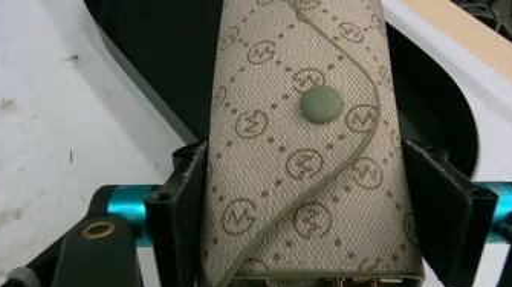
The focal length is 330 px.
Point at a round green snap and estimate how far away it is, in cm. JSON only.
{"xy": [320, 103], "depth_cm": 8.7}
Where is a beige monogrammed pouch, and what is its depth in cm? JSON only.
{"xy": [307, 153], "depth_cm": 8.6}
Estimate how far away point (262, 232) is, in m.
0.081
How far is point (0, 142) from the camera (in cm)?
19.3
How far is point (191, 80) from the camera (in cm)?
22.6
